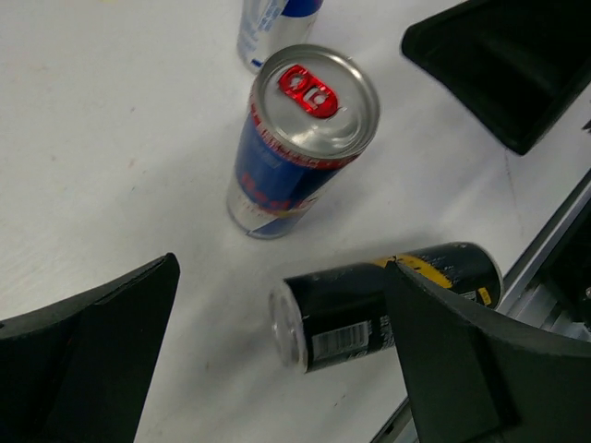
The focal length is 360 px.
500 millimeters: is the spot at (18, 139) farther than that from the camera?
no
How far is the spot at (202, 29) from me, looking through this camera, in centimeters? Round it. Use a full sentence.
The spot at (202, 29) lies at roughly 29 centimeters from the camera.
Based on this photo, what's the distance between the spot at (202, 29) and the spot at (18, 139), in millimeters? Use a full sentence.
Going straight from the spot at (202, 29) to the spot at (18, 139) covers 159 millimeters.
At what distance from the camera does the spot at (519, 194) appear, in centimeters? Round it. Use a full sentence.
The spot at (519, 194) appears at a camera distance of 33 centimeters.
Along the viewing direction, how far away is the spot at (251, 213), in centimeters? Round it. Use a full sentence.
Along the camera's viewing axis, the spot at (251, 213) is 21 centimeters out.
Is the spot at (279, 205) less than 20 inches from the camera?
yes
